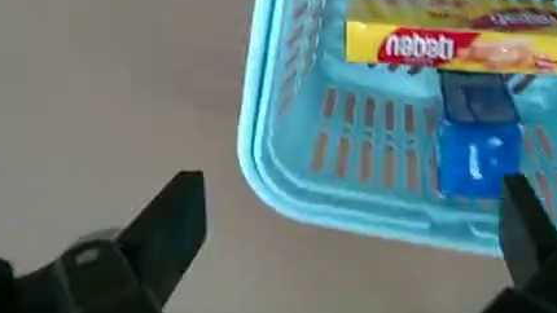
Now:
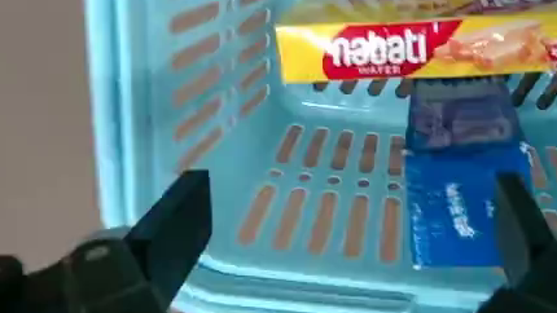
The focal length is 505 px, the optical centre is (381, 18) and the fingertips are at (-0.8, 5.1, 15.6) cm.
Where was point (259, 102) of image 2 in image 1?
[310, 68]
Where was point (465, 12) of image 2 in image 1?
[481, 26]
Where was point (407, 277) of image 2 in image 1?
[427, 203]
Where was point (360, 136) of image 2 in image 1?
[381, 101]
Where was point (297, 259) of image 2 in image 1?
[352, 185]
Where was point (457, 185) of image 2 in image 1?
[475, 147]
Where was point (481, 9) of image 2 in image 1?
[491, 25]
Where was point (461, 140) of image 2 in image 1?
[482, 118]
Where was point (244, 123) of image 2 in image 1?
[303, 84]
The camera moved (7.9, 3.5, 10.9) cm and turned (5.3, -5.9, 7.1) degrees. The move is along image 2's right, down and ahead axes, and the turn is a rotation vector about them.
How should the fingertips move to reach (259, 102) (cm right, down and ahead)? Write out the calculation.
Match in image 1: (310, 68)
Lens distortion: small
Corrected for the turn = (310, 68) rotated by (-5.3, 5.9, -7.1) degrees = (371, 120)
Disparity in x = 371 − 259 = 112 px
Pixels from centre = 371 − 381 = -10 px
Depth = (focal length × move right − pixels from centre × move ahead) ÷ disparity = (505 × 7.9 − (-10) × 10.9) ÷ 112 = (3989.5 − (-109)) ÷ 112 = 4098.5 ÷ 112 = 36.6 cm
Right of the camera = (x − centre x) × depth ÷ focal length = (259 − 381) × 36.6 ÷ 505 = -8.8 cm
Down from the camera = (y − centre y) × depth ÷ focal length = (102 − 18) × 36.6 ÷ 505 = 6.1 cm
Offset = (right, down, depth) − fingertips = (-8.8, 6.1, 36.6) − (-0.8, 5.1, 15.6) = (-8.0, 1.0, 21.0) cm
Is that point where the fingertips would close? no
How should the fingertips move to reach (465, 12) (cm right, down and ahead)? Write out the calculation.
Match in image 1: (481, 26)
Lens distortion: small
Corrected for the turn = (481, 26) rotated by (-5.3, 5.9, -7.1) degrees = (540, 58)
Disparity in x = 540 − 465 = 75 px
Pixels from centre = 540 − 381 = 159 px
Depth = (focal length × move right − pixels from centre × move ahead) ÷ disparity = (505 × 7.9 − 159 × 10.9) ÷ 75 = (3989.5 − 1733.1) ÷ 75 = 2256.4 ÷ 75 = 30.1 cm
Right of the camera = (x − centre x) × depth ÷ focal length = (465 − 381) × 30.1 ÷ 505 = 5.0 cm
Down from the camera = (y − centre y) × depth ÷ focal length = (12 − 18) × 30.1 ÷ 505 = -0.4 cm
Offset = (right, down, depth) − fingertips = (5.0, -0.4, 30.1) − (-0.8, 5.1, 15.6) = (5.8, -5.5, 14.5) cm
Is that point where the fingertips would close? no
